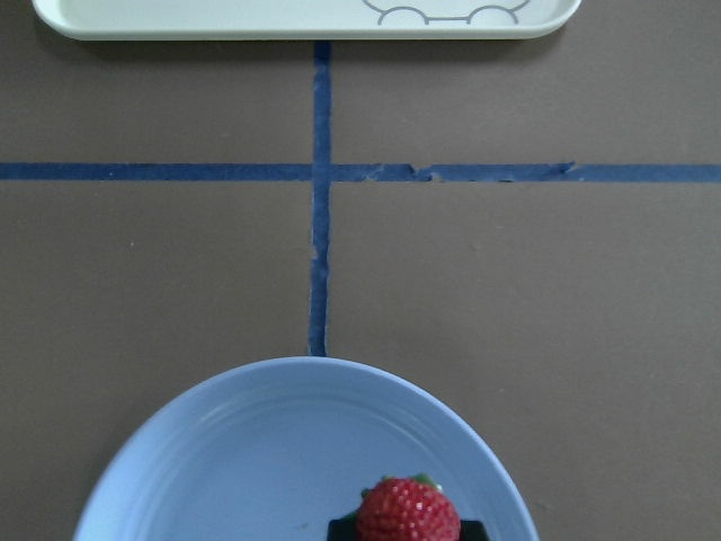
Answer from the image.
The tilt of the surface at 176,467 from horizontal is 29°.
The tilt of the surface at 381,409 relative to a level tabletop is 42°.
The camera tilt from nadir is 11°.
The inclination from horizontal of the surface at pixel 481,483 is 41°.
